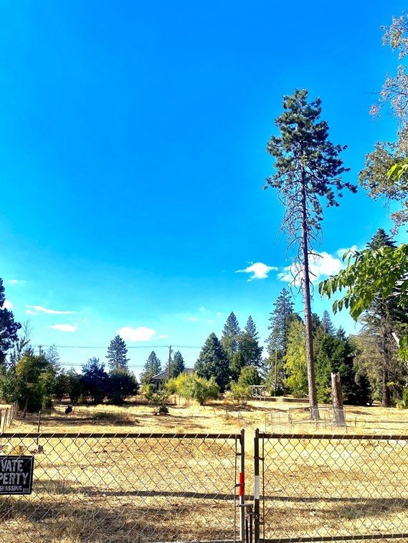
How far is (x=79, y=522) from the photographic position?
5.63m

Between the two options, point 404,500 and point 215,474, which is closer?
point 404,500

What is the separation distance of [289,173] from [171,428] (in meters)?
17.5

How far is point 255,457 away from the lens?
2.77m

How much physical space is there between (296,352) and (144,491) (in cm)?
3382

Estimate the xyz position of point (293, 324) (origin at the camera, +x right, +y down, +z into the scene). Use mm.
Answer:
(11166, 6750, 52903)

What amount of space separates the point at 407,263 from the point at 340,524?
4.53 metres

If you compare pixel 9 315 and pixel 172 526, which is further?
pixel 9 315

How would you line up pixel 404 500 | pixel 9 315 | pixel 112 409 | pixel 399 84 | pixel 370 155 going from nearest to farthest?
pixel 404 500 → pixel 399 84 → pixel 370 155 → pixel 112 409 → pixel 9 315

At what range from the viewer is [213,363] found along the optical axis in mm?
57408

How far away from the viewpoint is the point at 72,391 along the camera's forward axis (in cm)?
3272

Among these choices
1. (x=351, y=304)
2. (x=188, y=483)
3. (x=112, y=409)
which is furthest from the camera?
(x=112, y=409)

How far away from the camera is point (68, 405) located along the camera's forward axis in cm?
2906

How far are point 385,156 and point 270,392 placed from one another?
37.0m

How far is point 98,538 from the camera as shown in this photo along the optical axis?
17.0ft

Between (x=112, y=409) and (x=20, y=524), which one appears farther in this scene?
(x=112, y=409)

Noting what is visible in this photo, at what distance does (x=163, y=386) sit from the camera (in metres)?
44.1

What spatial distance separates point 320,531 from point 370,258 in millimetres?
4265

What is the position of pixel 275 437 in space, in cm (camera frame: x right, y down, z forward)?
(59, 136, 341)

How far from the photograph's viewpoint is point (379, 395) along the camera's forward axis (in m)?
42.9

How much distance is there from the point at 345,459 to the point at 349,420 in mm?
12398

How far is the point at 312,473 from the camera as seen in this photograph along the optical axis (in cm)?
970

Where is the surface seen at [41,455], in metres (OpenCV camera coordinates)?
(-4.40, 5.02, 11.19)
